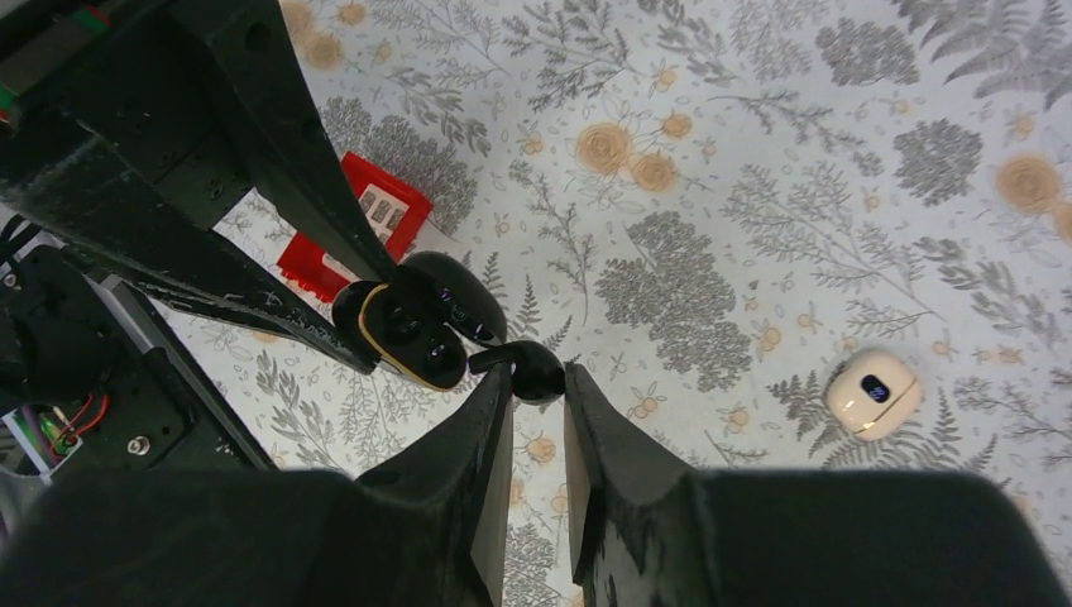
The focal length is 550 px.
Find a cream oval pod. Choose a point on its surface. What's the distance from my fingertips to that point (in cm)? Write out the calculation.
Where the fingertips would meet: at (538, 377), depth ≈ 14.9 cm
Cream oval pod: at (876, 392), depth ≈ 34.0 cm
Forward = object depth - fingertip depth = 34.0 - 14.9 = 19.1 cm
Right of the fingertips ≈ 21.1 cm
Down from the fingertips ≈ 3.4 cm
Straight-line distance = sqrt(forward^2 + right^2 + down^2) = sqrt(19.1^2 + 21.1^2 + 3.4^2) = 28.7 cm
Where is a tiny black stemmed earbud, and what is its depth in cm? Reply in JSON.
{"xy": [537, 380], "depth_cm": 14.4}
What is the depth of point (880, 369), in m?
0.343
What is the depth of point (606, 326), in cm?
38.6
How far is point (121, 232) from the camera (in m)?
0.126
